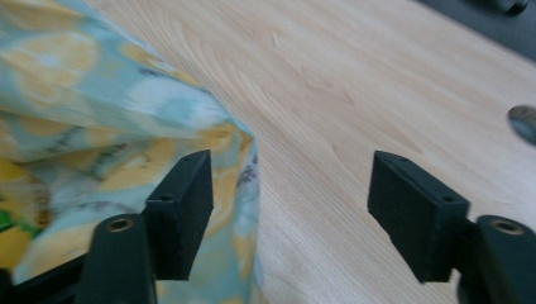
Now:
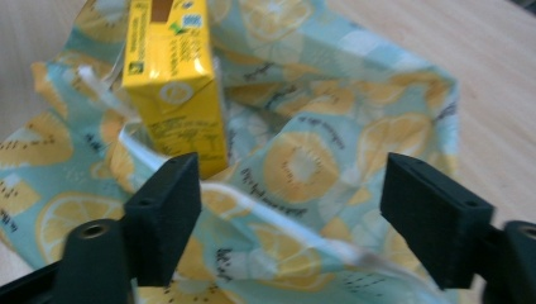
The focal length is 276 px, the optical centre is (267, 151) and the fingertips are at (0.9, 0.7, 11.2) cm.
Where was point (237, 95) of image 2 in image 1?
[61, 161]
